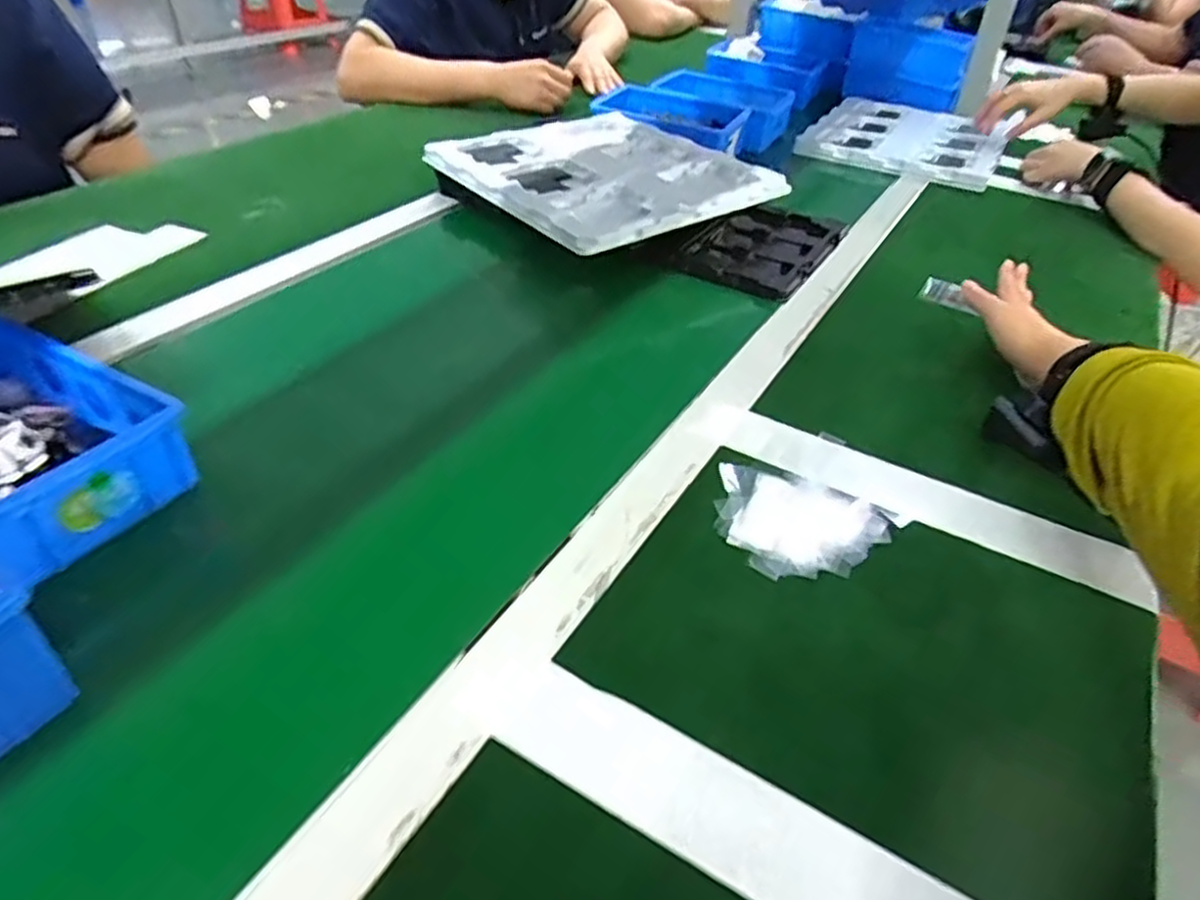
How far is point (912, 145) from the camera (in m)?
1.166
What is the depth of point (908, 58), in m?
1.261
